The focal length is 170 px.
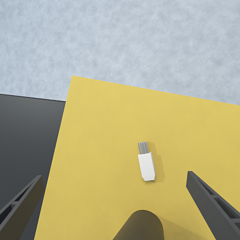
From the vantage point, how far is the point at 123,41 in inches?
48.76

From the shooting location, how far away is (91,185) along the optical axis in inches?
9.67

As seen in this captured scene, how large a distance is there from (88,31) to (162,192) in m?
1.391

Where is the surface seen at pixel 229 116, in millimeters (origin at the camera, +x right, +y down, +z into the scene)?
(128, -4, 200)

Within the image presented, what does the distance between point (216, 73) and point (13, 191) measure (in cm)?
116.3

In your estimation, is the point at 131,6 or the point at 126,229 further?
the point at 131,6

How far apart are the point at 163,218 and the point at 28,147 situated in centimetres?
23.1

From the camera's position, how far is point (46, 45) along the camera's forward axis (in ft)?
4.704

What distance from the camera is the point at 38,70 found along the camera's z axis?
1.447 metres

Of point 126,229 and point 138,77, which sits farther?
point 138,77

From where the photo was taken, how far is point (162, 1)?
3.840ft

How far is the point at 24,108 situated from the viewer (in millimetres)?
290

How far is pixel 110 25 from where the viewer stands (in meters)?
1.274

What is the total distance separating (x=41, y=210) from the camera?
268 mm

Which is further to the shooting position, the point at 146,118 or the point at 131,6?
the point at 131,6

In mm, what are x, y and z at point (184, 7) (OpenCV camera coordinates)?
(426, -741, 1128)

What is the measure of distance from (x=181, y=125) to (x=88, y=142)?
13.2 centimetres

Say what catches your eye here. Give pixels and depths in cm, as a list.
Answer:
- plug (146, 162): 21.3 cm
